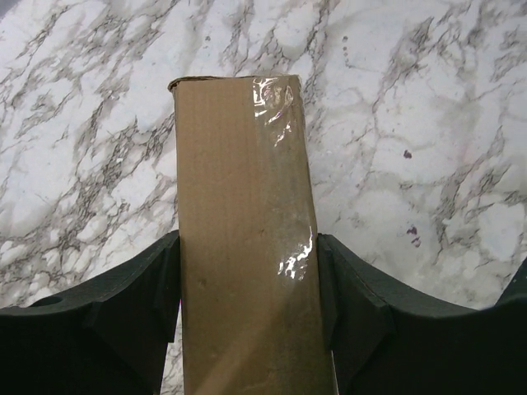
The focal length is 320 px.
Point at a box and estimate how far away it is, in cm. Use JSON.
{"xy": [253, 341], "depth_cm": 12.9}
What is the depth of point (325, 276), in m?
0.128
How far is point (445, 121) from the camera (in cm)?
33.4
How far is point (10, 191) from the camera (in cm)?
38.7
